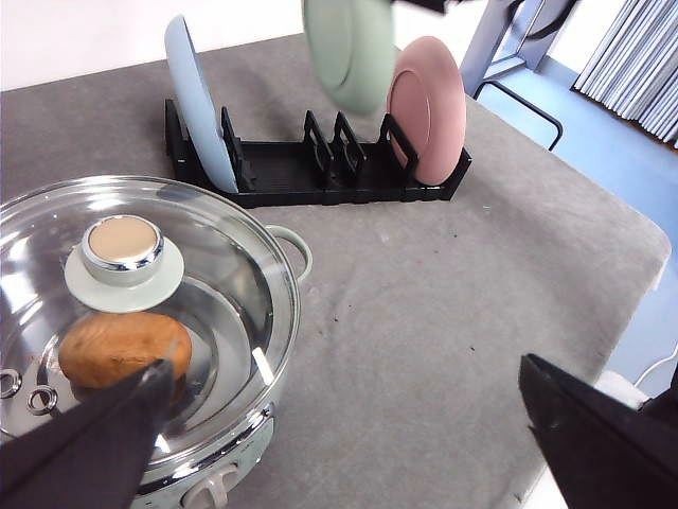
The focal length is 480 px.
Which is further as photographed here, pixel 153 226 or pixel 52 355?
pixel 52 355

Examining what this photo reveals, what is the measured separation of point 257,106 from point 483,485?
639 millimetres

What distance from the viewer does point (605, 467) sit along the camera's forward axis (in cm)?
8.2

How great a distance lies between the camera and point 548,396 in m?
0.095

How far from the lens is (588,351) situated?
619 mm

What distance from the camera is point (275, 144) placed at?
0.707 meters

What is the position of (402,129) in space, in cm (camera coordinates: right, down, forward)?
(7.2, -18.1, 70.3)

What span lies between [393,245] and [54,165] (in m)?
0.434

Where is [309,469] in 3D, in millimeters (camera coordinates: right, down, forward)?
(-38, 192, 430)

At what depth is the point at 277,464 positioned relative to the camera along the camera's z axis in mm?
426

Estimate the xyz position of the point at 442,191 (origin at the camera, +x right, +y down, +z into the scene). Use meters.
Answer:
(0.138, -0.096, 0.739)

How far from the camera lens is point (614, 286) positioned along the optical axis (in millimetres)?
724

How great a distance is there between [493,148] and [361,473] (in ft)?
2.178

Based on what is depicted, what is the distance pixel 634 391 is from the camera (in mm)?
593

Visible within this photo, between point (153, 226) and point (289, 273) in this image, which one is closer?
point (153, 226)

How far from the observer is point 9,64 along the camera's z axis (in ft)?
2.102

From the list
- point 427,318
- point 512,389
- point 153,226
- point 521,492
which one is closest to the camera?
point 153,226

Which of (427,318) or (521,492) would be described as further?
(427,318)

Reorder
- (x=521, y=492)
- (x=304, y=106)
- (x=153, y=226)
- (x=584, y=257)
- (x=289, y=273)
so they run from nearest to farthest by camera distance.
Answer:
(x=153, y=226) → (x=289, y=273) → (x=521, y=492) → (x=584, y=257) → (x=304, y=106)

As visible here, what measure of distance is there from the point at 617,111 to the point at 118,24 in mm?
3519

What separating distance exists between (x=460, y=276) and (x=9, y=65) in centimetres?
66.8

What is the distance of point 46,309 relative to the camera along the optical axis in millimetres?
403

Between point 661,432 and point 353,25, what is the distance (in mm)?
464
